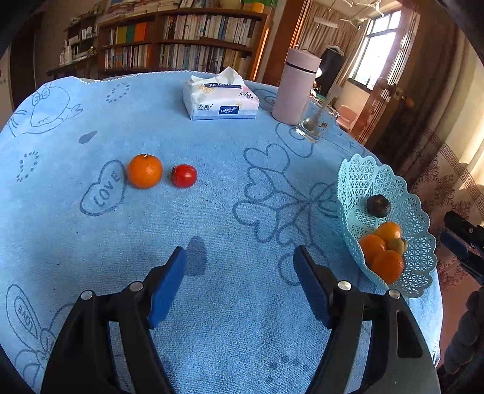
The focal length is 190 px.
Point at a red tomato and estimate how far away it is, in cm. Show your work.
Pixel: (184, 174)
Edge pixels: (171, 175), (197, 175)
Size in pixels = 197 - 171 = 26 px
Real size: about 2.7 cm
Depth = focal length * real size / size in pixels = 190 * 2.7 / 26 = 19.7 cm
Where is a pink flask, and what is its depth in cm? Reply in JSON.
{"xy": [301, 65], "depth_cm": 25.4}
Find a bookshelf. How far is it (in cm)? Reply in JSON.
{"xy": [175, 51], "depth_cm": 101.3}
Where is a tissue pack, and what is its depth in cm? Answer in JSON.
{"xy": [222, 96], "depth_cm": 27.7}
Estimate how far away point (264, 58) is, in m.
1.065
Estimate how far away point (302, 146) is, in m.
0.308
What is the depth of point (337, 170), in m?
0.293
